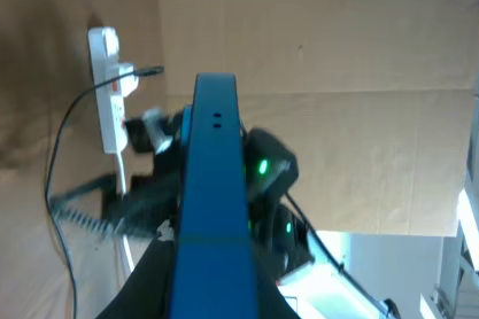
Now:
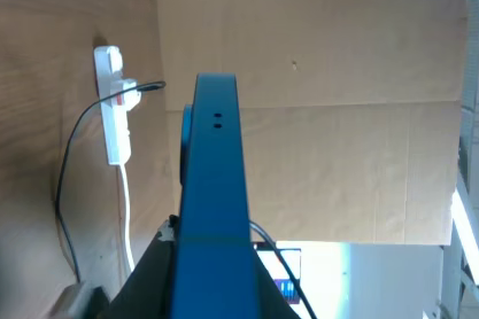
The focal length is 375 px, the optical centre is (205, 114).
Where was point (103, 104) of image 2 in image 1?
[98, 91]
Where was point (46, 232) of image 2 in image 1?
[35, 226]
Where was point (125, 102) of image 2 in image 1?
[121, 88]
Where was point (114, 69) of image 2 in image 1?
[109, 52]
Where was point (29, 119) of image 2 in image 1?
[15, 107]
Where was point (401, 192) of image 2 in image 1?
[407, 182]
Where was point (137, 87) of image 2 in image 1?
[134, 73]
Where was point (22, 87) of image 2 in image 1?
[7, 73]
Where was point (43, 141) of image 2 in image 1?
[31, 130]
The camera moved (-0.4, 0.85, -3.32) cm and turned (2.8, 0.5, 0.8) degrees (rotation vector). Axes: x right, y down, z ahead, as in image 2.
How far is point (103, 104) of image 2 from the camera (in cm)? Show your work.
Match in image 1: (98, 91)
Lens distortion: small
Corrected for the turn = (98, 91) rotated by (-2.8, -0.5, -0.8) degrees = (94, 111)
Shift in x = 94 - 103 = -9 px, too small to triangulate
Estimated depth: about 63.2 cm
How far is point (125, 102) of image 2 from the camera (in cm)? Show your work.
Match in image 1: (121, 88)
Lens distortion: small
Corrected for the turn = (121, 88) rotated by (-2.8, -0.5, -0.8) degrees = (118, 108)
Shift in x = 118 - 125 = -7 px, too small to triangulate
Estimated depth: about 61.3 cm
